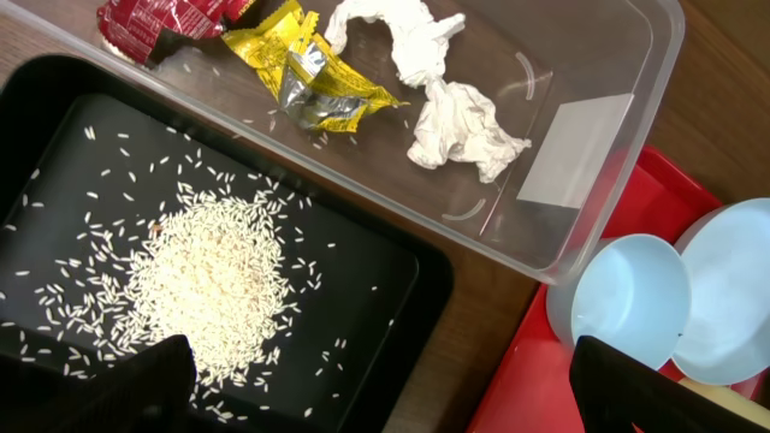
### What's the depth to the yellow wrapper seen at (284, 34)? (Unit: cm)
24.3 cm.

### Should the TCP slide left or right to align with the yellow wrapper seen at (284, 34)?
Left.

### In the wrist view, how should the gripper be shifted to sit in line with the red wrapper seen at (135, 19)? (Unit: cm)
13.7 cm left, 7.7 cm up.

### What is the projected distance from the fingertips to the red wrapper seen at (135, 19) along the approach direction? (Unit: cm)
16.7 cm.

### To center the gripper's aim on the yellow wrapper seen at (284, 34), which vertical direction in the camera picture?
Up.

